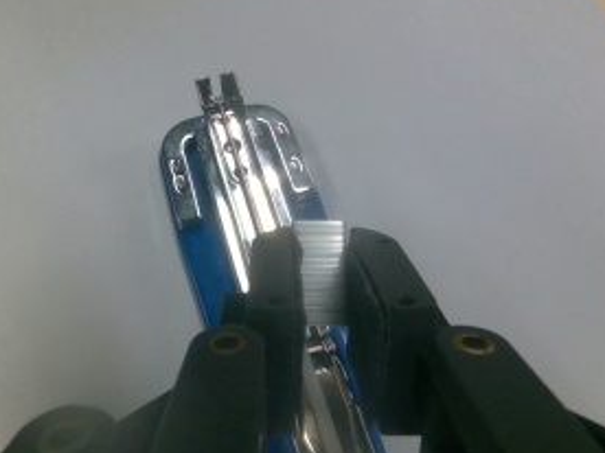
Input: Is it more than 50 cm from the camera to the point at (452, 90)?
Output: No
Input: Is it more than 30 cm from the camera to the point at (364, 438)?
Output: No
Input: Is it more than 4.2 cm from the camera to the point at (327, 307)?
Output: Yes
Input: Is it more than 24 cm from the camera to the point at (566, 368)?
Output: No
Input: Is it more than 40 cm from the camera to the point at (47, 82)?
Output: No
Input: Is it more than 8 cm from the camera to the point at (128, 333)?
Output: Yes
